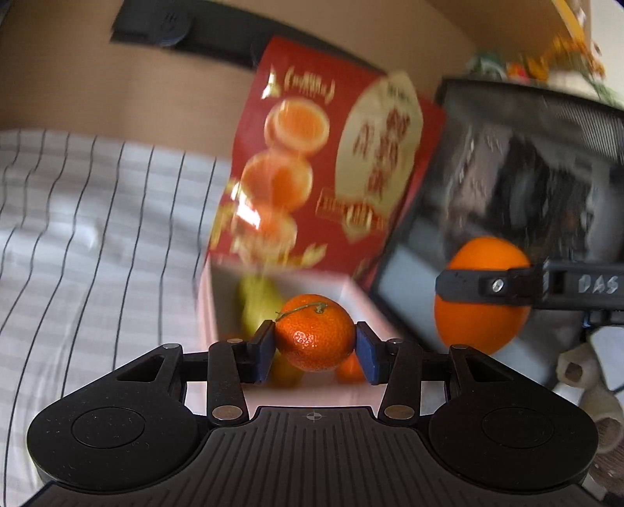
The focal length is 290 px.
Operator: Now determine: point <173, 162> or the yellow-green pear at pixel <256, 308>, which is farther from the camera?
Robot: point <173, 162>
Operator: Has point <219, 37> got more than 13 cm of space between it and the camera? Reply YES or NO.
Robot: YES
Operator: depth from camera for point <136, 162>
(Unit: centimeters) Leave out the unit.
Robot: 34.1
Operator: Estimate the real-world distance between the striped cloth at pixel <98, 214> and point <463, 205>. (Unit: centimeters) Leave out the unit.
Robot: 50.3
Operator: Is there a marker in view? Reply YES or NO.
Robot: NO
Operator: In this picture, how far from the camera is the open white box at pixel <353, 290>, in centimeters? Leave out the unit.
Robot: 39.1
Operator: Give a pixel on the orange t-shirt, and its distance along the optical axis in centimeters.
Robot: not found
